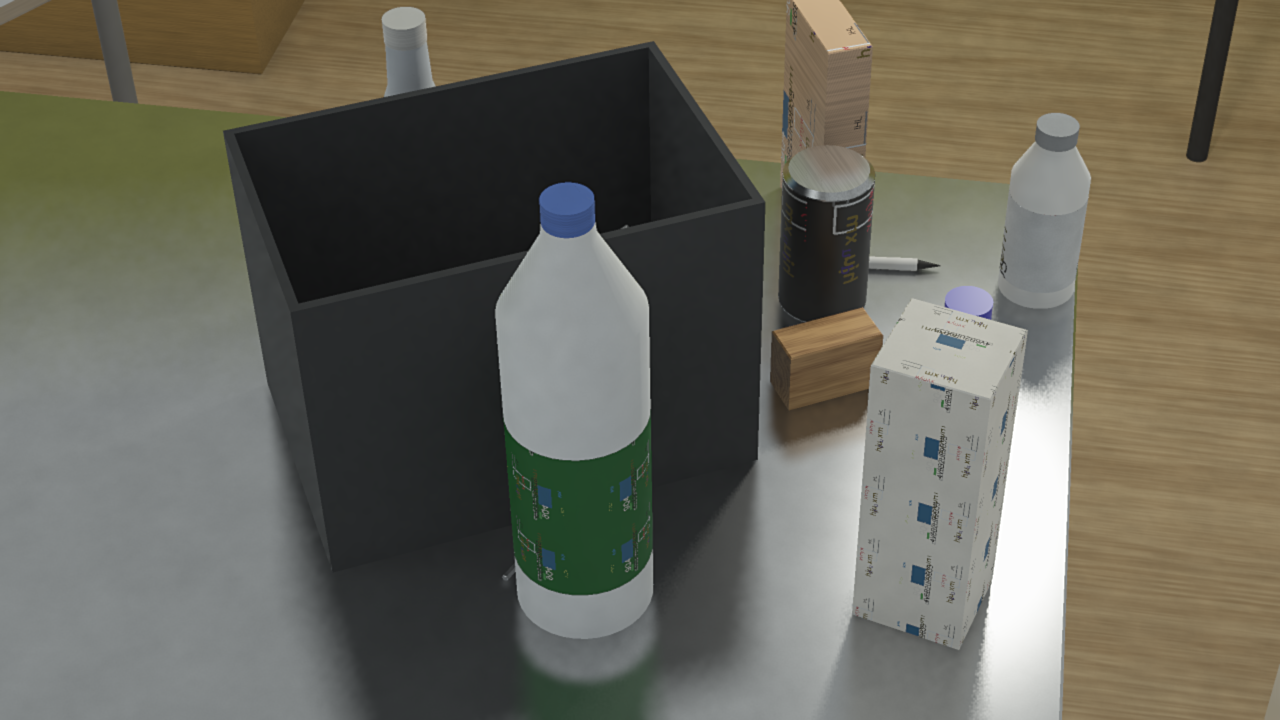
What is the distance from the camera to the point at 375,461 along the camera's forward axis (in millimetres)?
1305

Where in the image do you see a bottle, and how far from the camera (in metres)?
(1045, 217), 1.492 metres

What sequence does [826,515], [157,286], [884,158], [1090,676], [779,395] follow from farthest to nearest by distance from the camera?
[884,158] > [1090,676] > [157,286] > [779,395] > [826,515]

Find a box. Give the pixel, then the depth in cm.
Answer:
(935,470), 120.8 cm

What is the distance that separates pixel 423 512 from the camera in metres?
1.347

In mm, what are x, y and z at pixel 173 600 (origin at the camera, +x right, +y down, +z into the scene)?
(-301, 155, 1336)

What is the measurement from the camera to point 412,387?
1278mm

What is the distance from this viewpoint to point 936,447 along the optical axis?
1.197m

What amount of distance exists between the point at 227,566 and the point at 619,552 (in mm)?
275

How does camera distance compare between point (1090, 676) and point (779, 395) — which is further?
point (1090, 676)

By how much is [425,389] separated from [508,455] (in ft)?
0.254

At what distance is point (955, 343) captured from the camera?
3.915 feet

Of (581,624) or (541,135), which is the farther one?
(541,135)

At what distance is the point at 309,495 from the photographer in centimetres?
138.1

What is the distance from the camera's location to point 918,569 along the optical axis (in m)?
1.265

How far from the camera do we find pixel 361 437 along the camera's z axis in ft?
4.227

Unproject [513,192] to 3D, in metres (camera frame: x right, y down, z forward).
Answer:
(-0.089, -0.118, 1.458)

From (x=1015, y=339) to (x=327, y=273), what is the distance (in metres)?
0.504

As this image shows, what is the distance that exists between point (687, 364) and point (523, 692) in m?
0.238
